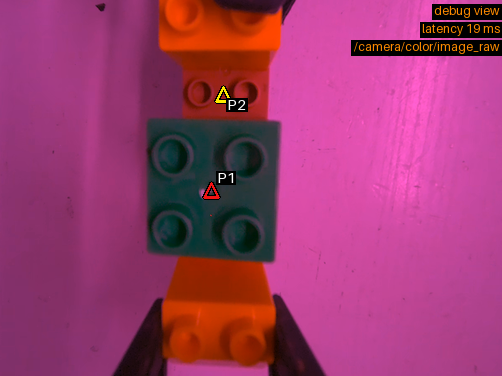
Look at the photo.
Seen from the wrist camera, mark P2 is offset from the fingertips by 3 millimetres to the right.
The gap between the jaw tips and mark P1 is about 42 millimetres.
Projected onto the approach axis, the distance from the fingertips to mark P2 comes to 23 millimetres.
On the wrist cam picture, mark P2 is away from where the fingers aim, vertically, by 63 millimetres up.
